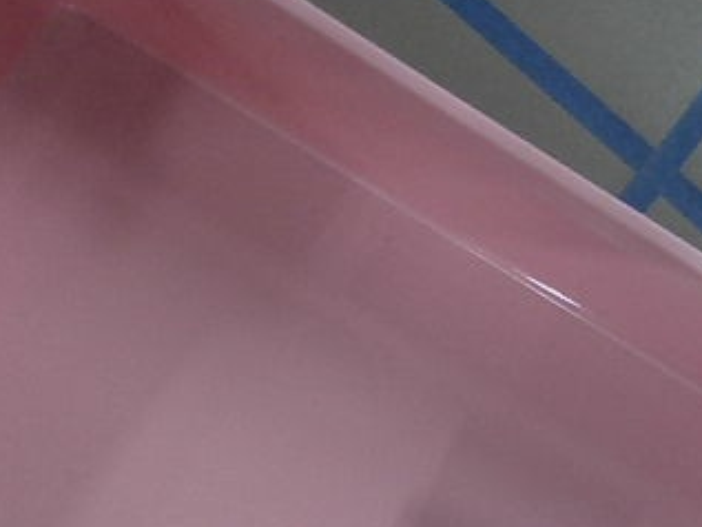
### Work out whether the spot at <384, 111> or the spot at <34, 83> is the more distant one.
spot at <34, 83>

